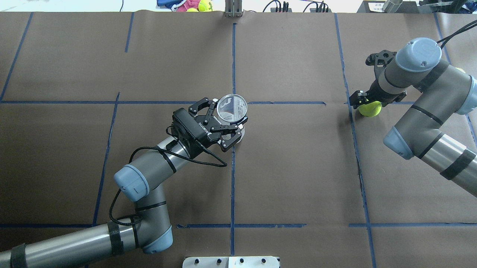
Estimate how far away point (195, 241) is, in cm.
74.0
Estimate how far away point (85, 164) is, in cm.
81.8
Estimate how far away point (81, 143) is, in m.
0.84
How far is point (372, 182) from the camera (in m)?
0.80
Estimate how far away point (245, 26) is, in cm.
101.8
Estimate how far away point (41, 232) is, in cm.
74.2
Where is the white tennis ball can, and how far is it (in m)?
(231, 108), 0.745 m
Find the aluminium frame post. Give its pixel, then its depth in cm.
(233, 8), 99.0 cm
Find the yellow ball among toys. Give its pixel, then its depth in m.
(204, 6), 1.113 m
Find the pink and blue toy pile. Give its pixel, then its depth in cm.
(176, 6), 116.3 cm
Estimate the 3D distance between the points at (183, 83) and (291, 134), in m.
0.42
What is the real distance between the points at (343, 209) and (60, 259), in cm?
71.1
